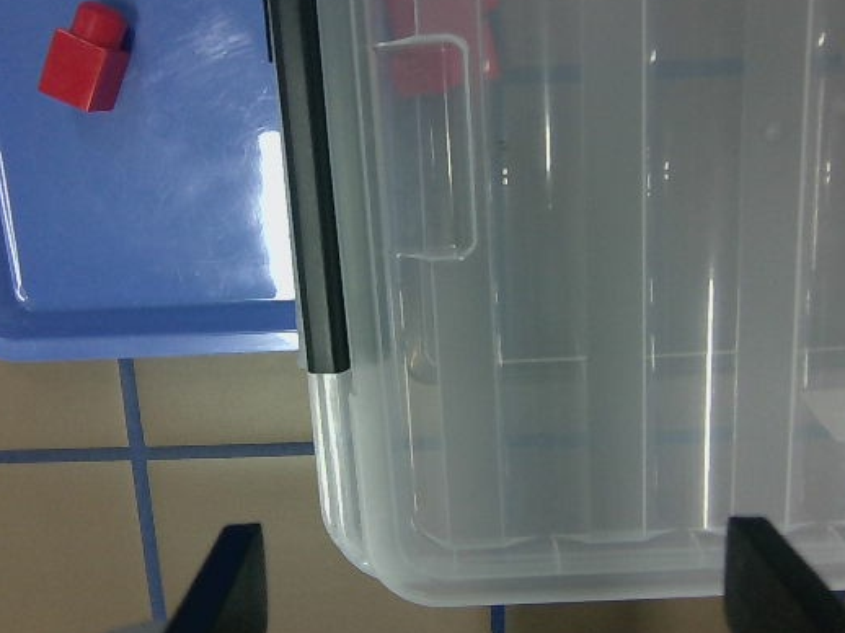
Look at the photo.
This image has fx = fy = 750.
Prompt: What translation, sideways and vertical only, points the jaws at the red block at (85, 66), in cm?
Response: 20.5 centimeters left and 14.0 centimeters up.

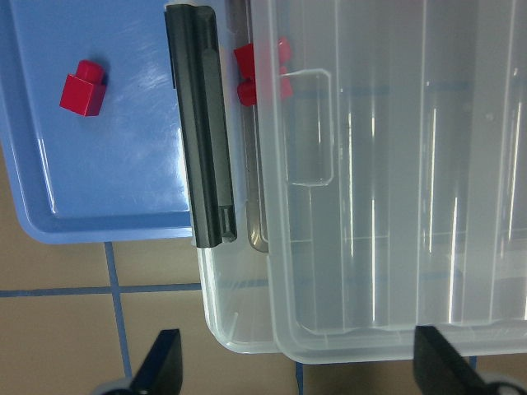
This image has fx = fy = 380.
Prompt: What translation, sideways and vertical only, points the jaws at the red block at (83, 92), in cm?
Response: 21.1 centimeters left and 14.6 centimeters up.

